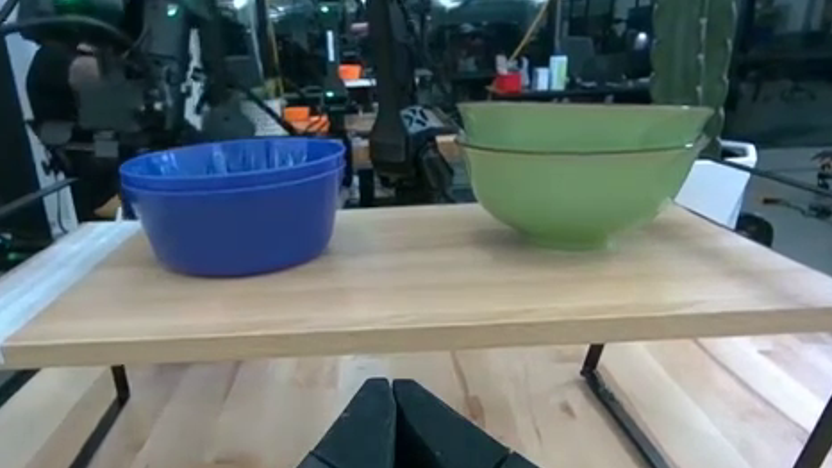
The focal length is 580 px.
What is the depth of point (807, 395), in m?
0.410
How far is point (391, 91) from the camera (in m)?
0.656
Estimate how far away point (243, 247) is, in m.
0.278
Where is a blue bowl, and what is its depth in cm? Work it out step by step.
Location: (225, 233)
Endpoints: (144, 233), (335, 218)
Span in pixels = sqrt((335 - 144)^2 + (233 - 218)^2) = 192 px
Physical span: about 9.6 cm
Distance = focal length * physical span / span in pixels = 580 * 9.6 / 192 = 29.0 cm
